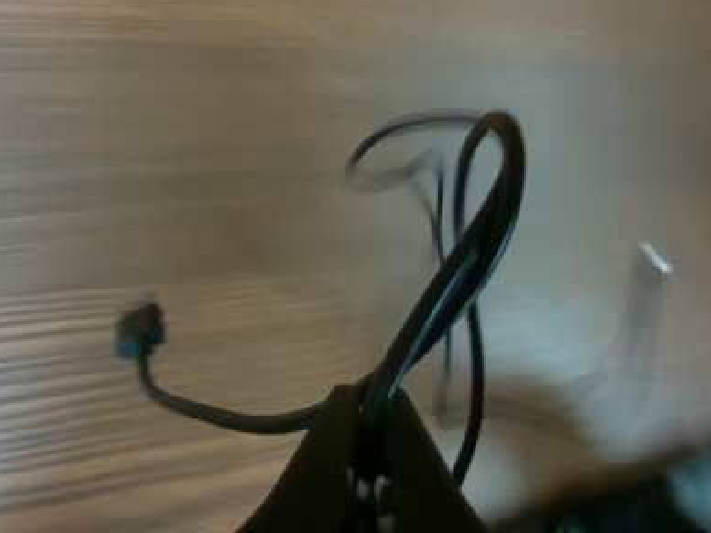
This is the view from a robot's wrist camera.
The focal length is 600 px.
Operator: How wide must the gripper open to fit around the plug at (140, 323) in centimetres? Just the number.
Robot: 2.3
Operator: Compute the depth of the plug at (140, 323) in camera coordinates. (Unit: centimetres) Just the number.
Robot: 30.6
